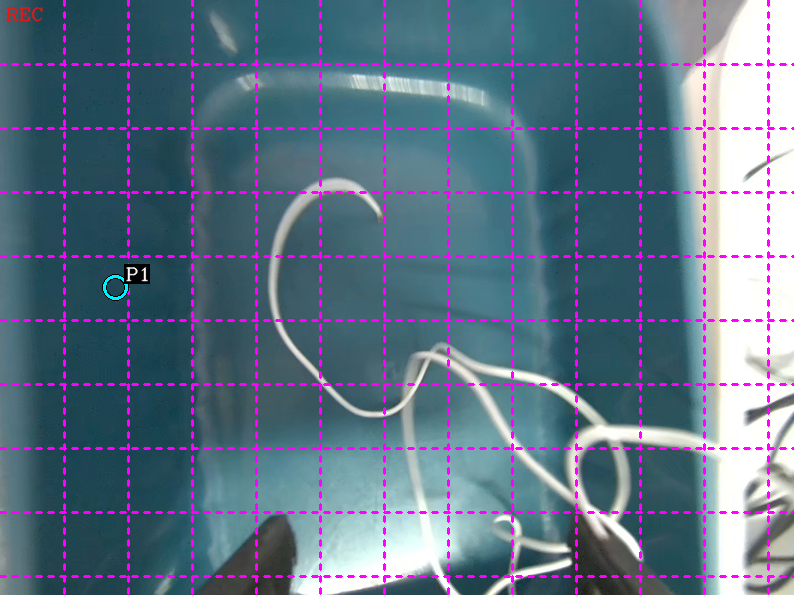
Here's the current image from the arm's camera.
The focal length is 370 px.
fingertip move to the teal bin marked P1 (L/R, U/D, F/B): Left 7.9 cm / up 5.3 cm / forward 3.0 cm.
